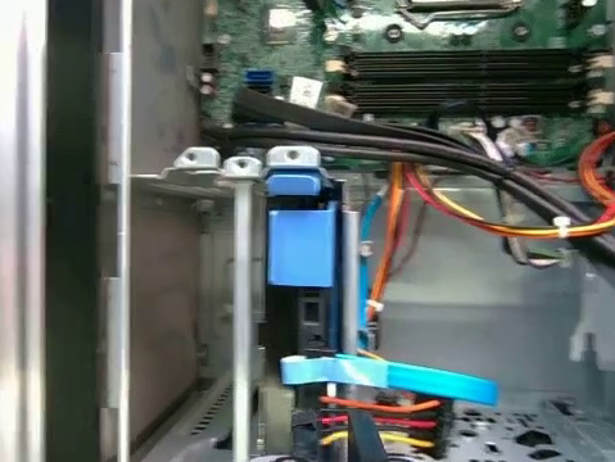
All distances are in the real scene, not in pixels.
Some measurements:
The distance separating the spot at pixel (220, 77) and the spot at pixel (322, 153) is roughly 11 cm.
The spot at pixel (10, 353) appears at a camera distance of 35 cm.
The depth of the spot at pixel (322, 153) is 25 cm.
